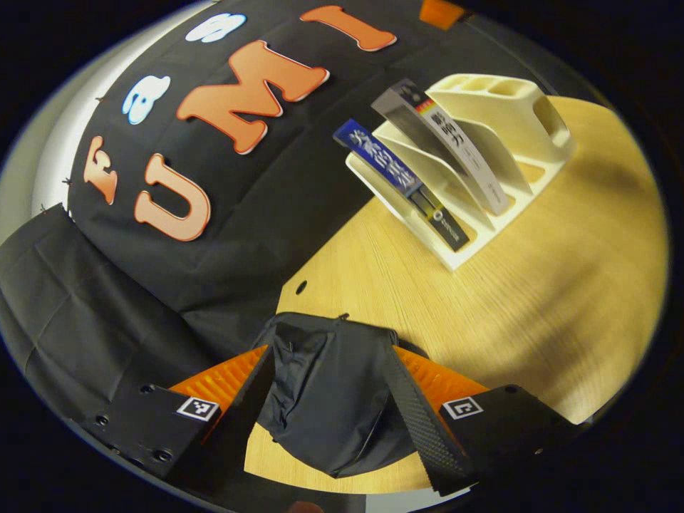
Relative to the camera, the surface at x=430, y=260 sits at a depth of 369 mm.
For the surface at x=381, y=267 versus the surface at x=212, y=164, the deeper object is the surface at x=212, y=164.
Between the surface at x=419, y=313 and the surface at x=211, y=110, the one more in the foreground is the surface at x=419, y=313.
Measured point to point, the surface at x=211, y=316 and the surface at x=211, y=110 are 939 mm apart.
